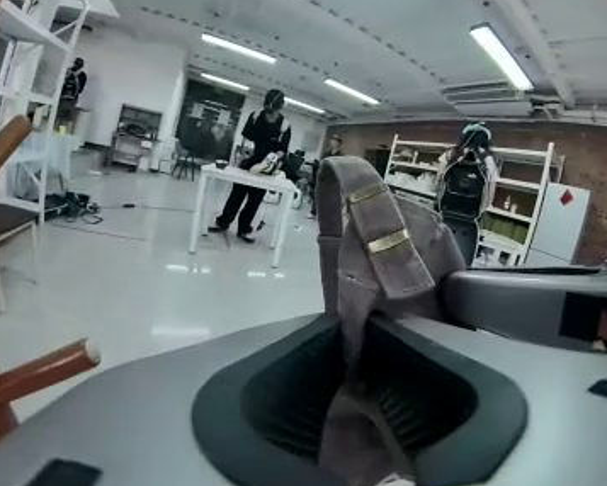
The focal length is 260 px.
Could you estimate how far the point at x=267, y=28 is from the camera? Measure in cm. roughly 311.4 cm
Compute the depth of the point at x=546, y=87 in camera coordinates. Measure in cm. roughly 212.4 cm
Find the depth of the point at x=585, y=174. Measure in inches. roughly 81.6 in
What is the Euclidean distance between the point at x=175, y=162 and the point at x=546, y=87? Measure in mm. roughly 7071 mm
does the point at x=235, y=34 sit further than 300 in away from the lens no
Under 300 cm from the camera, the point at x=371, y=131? no
